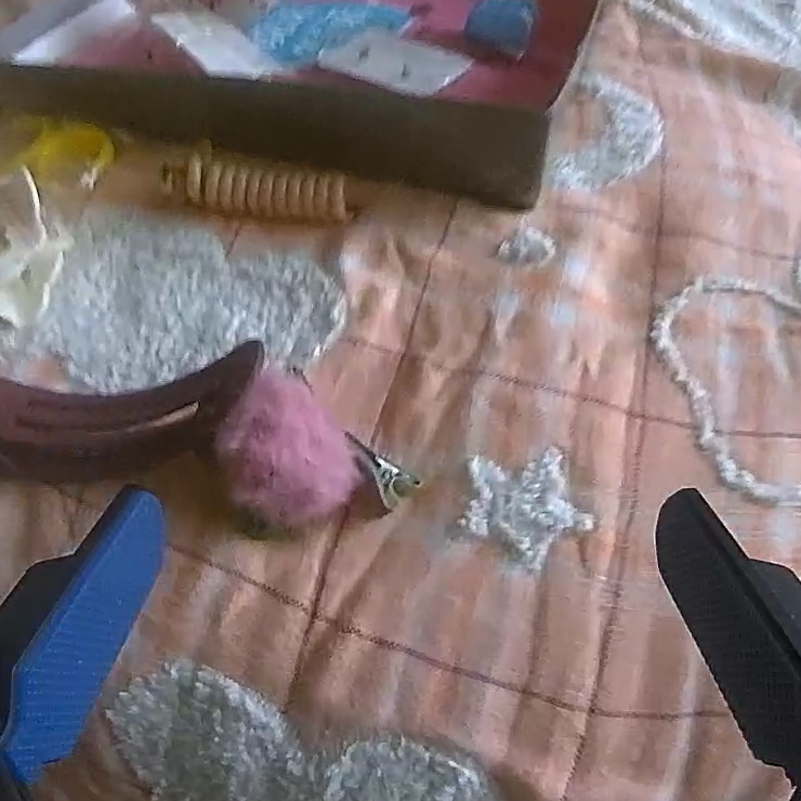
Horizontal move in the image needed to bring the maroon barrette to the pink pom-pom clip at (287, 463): right.
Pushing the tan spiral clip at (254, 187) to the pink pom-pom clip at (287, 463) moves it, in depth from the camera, closer
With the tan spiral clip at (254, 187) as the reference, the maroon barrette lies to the left in the picture.
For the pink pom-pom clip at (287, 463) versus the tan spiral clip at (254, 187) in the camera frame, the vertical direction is down.
